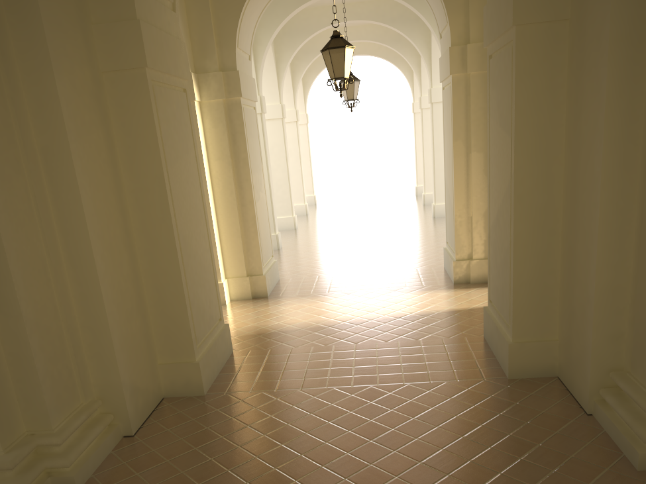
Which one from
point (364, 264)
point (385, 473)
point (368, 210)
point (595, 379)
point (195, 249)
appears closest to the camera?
point (385, 473)

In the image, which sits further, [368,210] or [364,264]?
[368,210]

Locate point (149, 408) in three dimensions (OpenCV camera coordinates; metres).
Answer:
(-1.93, 1.84, 6.25)

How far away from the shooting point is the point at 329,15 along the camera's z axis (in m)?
18.9

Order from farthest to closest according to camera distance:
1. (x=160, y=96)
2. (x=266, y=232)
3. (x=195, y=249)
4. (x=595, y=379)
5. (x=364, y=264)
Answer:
(x=364, y=264) > (x=266, y=232) > (x=195, y=249) > (x=160, y=96) > (x=595, y=379)

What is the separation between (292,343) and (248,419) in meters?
2.36

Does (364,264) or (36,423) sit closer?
(36,423)

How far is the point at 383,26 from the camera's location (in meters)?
22.5

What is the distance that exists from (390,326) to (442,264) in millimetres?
4227

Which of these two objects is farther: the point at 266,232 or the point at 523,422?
the point at 266,232

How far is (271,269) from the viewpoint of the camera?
1169 cm

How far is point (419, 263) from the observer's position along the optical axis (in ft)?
42.1

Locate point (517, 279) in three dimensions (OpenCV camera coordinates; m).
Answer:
(2.08, 0.40, 6.20)

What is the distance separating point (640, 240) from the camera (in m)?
4.94

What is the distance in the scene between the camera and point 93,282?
18.1 ft

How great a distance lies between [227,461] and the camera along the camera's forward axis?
16.7 ft

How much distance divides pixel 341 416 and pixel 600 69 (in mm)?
3874

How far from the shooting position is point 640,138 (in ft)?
16.2

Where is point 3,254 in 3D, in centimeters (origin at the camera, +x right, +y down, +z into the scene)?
(-257, 10, 473)

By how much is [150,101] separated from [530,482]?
5076 mm

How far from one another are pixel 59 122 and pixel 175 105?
6.04 feet

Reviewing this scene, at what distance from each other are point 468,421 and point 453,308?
391 cm

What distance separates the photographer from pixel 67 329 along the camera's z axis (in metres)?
5.40
